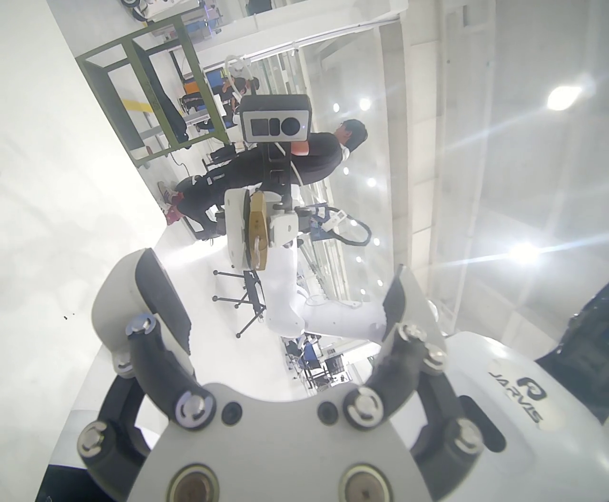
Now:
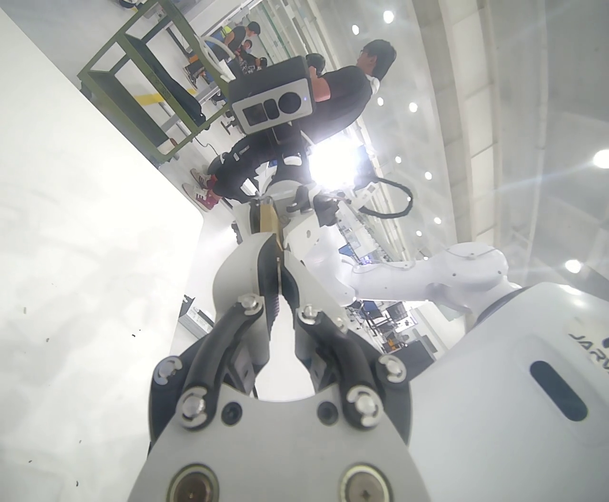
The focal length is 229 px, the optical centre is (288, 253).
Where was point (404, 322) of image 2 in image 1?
[340, 377]
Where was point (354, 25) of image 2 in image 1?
[335, 104]
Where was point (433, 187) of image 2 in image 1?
[379, 252]
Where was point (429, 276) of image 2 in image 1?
[373, 318]
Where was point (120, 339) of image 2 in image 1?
[50, 317]
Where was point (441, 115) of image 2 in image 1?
[393, 194]
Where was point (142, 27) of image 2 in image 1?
[148, 41]
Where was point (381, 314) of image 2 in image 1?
[320, 366]
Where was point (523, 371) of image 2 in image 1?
hidden
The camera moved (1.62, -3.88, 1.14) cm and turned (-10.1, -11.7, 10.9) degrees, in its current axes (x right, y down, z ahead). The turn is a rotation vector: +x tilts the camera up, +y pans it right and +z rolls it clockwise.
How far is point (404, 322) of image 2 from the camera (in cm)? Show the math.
Same point in image 1: (340, 377)
Lens distortion: small
With the camera's turn undone = (340, 377) rotated by (10.1, 11.7, -10.9) degrees = (406, 320)
Disparity in x = 406 - 404 = 2 px, too small to triangulate
Depth by eye ~ 457.3 cm
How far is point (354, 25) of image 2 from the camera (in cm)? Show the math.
Same point in image 1: (335, 104)
Lens distortion: too large to triangulate
Depth by eye ~ 371.8 cm
